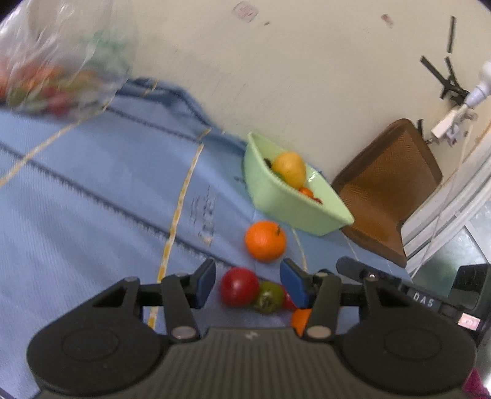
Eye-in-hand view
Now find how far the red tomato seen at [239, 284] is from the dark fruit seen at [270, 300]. Approx. 3 cm
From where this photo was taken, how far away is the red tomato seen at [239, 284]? Approx. 15 cm
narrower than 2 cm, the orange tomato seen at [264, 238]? No
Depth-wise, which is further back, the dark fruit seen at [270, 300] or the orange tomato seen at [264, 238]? The orange tomato
